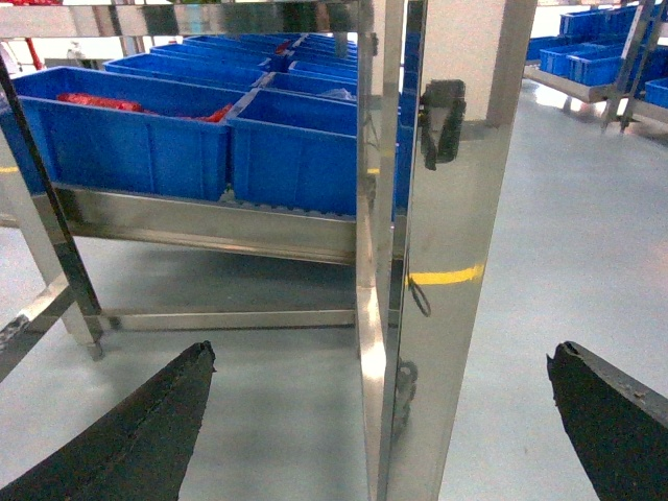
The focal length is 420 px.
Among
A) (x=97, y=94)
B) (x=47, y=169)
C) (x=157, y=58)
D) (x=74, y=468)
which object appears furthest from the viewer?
(x=157, y=58)

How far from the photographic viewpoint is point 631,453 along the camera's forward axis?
0.074 m

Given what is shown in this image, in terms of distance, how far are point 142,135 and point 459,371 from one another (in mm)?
783

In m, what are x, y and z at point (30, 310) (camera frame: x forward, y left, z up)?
(0.713, 0.535, -0.089)

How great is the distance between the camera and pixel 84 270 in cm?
83.2

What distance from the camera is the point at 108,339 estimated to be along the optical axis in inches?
36.92

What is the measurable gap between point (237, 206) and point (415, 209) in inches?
28.58

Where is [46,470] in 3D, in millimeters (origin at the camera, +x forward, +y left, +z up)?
(64, 46, -33)

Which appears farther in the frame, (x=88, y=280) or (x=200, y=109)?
(x=200, y=109)

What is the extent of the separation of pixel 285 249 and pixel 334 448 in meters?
0.401

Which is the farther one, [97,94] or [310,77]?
[310,77]

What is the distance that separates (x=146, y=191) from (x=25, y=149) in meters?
0.217

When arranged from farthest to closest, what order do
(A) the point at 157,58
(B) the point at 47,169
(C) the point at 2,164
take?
(A) the point at 157,58 > (B) the point at 47,169 > (C) the point at 2,164

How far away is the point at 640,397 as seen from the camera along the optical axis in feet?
0.248

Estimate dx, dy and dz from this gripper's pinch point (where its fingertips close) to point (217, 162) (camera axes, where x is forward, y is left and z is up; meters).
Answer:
(0.735, 0.258, 0.218)

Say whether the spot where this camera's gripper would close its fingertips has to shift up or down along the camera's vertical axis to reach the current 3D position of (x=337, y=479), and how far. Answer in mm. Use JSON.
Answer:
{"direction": "down", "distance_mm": 334}

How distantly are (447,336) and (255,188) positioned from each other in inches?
28.68

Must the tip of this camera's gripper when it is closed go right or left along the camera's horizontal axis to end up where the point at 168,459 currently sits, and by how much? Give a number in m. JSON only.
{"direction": "left", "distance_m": 0.043}

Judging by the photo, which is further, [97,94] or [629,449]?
[97,94]

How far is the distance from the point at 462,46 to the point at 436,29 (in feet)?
0.035

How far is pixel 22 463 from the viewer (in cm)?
68.8

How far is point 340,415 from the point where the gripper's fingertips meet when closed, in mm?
726

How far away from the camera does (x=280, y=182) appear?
86.8cm

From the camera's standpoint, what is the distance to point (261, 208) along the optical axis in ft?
2.827

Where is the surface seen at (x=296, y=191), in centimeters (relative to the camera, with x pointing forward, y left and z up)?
(88.1, 9.5, 14.3)

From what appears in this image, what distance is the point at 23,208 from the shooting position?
0.702 m

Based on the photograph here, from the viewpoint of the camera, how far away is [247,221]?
852 mm
